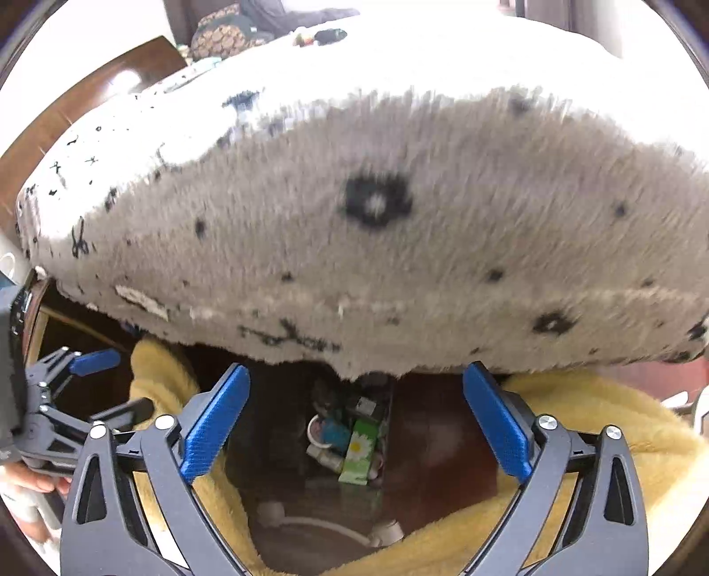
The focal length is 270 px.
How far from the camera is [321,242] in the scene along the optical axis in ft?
0.407

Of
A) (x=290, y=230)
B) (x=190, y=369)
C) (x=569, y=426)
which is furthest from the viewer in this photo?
(x=190, y=369)

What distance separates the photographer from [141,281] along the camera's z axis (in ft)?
0.663

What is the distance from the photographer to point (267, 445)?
0.456m

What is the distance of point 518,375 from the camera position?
287 millimetres

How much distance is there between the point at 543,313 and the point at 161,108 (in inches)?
40.19

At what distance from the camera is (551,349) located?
0.149 meters

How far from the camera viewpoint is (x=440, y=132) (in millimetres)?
89

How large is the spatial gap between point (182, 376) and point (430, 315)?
52.4 cm

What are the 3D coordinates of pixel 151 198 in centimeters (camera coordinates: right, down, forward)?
(-14.0, -6.4, 14.3)

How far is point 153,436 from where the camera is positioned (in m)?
0.056

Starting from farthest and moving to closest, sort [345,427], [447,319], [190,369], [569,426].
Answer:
[190,369], [345,427], [569,426], [447,319]

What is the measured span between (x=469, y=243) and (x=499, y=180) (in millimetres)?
30

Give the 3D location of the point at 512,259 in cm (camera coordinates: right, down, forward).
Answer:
(7.0, -1.4, 10.4)

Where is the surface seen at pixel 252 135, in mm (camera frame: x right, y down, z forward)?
(-50, -77, 113)

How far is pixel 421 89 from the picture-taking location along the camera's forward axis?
0.089 meters

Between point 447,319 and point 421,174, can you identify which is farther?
point 447,319

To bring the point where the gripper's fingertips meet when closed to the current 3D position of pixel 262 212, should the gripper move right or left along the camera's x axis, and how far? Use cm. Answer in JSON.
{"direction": "left", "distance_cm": 4.4}

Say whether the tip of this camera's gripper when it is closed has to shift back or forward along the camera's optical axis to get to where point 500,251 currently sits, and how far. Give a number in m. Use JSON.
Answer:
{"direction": "back", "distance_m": 0.025}

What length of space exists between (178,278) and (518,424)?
0.732 feet

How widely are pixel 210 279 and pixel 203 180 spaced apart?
2.77 inches

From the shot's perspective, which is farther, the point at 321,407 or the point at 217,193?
the point at 321,407

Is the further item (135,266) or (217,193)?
(135,266)

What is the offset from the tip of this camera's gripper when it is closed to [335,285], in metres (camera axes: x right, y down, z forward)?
(-0.010, -0.039, 0.015)

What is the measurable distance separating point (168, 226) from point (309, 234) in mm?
103

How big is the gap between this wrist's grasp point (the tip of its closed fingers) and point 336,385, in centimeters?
38.7

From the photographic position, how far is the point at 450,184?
9.5cm
